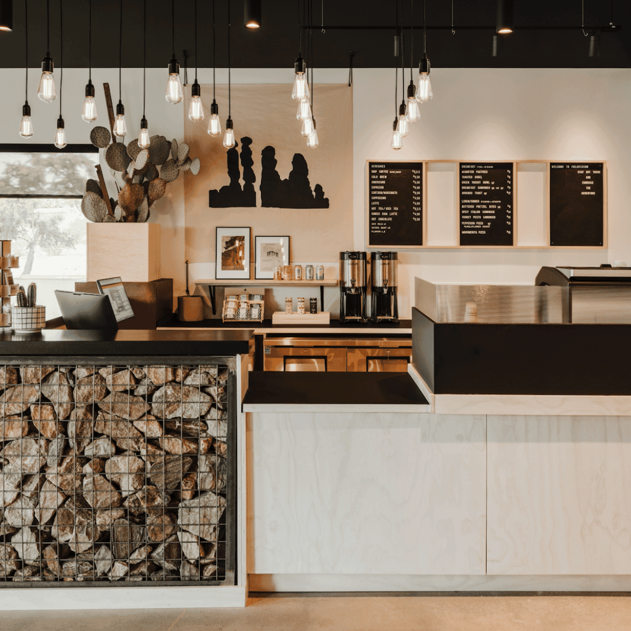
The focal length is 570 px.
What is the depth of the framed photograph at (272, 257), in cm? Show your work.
Endpoints: (271, 236), (271, 278)
Real span ≈ 35.9 cm
Span in the image = 278 − 236 = 42 px
Distance = focal length × real span / span in the image = 570 × 35.9 / 42 = 487.2 cm
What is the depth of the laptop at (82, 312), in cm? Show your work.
Endpoints: (55, 290), (117, 329)
Real span ≈ 34.4 cm
Span in the image = √((117 − 55)² + (329 − 290)²) = 73 px
Distance = focal length × real span / span in the image = 570 × 34.4 / 73 = 268.6 cm
